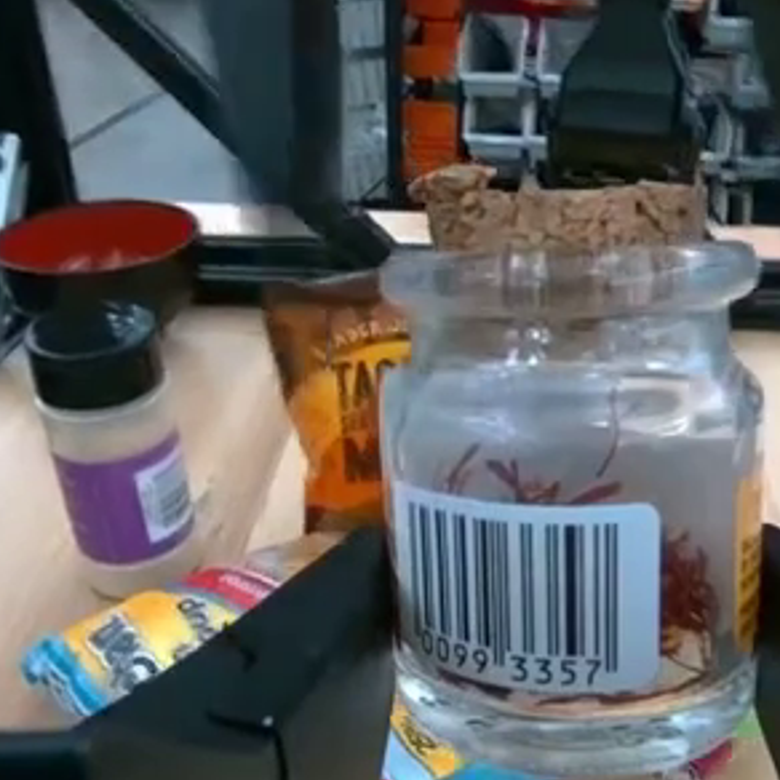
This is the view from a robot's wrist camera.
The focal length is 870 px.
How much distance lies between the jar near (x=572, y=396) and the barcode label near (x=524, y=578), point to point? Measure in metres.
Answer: 0.017 m
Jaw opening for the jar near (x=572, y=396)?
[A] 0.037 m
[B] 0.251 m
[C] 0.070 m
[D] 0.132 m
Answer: A
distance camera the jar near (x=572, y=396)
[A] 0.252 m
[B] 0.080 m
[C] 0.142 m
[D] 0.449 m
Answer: B
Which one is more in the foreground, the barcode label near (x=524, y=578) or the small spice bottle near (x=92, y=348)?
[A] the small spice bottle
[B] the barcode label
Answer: B
